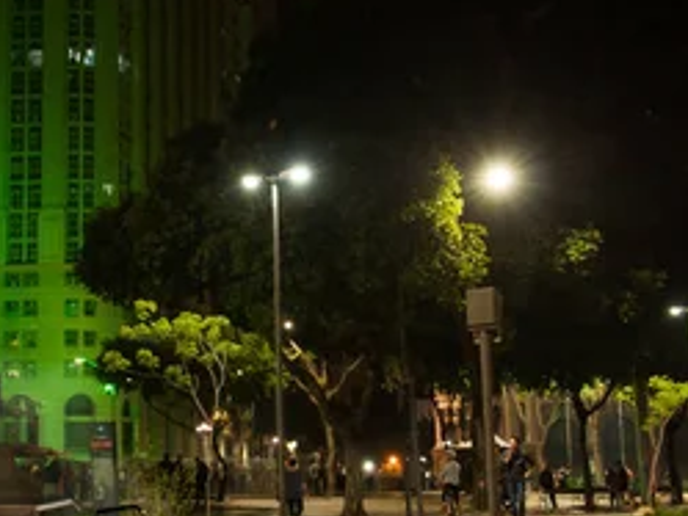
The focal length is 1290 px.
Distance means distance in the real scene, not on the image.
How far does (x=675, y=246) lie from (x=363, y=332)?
1365 centimetres

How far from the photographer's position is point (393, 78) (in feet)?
110

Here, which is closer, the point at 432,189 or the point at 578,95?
the point at 432,189

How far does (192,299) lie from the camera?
37607 millimetres

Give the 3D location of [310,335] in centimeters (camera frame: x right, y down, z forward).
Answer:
(-87, 198, 3296)

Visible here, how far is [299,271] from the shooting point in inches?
1210

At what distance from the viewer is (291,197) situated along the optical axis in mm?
31431

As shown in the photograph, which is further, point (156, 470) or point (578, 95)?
point (578, 95)

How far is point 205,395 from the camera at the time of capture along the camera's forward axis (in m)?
41.1

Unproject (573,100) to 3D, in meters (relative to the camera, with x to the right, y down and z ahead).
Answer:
(6.50, -4.50, 37.65)

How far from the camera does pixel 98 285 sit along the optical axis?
4190cm

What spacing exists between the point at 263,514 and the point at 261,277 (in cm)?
799

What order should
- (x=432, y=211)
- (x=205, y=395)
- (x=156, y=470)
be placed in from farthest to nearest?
(x=205, y=395)
(x=432, y=211)
(x=156, y=470)

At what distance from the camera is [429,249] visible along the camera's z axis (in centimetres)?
2908

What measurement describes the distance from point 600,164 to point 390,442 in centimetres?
4322

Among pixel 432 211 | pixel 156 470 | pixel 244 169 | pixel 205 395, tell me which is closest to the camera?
pixel 156 470

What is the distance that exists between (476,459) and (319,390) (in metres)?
7.35

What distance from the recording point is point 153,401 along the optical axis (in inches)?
1996

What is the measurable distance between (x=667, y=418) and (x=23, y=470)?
2289cm

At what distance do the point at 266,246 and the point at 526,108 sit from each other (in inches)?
369

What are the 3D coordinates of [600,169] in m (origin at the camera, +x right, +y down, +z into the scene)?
(7.36, -2.55, 38.06)

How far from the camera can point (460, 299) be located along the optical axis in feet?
97.9

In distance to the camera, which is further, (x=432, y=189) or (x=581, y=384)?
(x=581, y=384)
